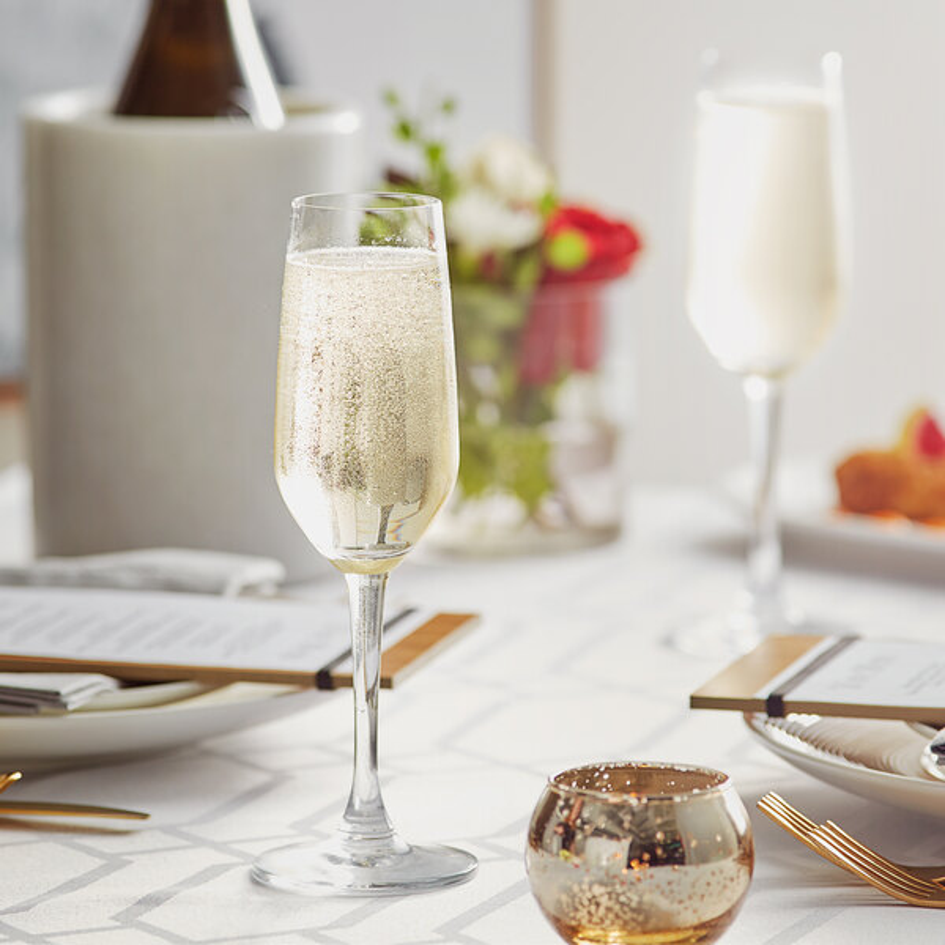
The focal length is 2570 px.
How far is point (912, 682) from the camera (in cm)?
83.3
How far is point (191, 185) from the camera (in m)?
1.119
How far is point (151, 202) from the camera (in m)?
1.120
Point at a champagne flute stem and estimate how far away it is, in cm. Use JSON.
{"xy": [366, 709], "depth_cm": 79.8}
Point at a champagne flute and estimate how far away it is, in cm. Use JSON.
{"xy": [366, 478], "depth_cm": 77.4}
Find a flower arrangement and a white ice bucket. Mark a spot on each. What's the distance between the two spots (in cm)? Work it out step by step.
Flower arrangement: pixel (515, 301), depth ≈ 119.0 cm
White ice bucket: pixel (166, 318), depth ≈ 112.9 cm
Offset in the image plane ≈ 15.5 cm
Depth offset = 119.0 − 112.9 = 6.1 cm
Straight-line distance = √(offset in the image plane² + depth offset²) = √(15.5² + 6.1²) = 16.7 cm
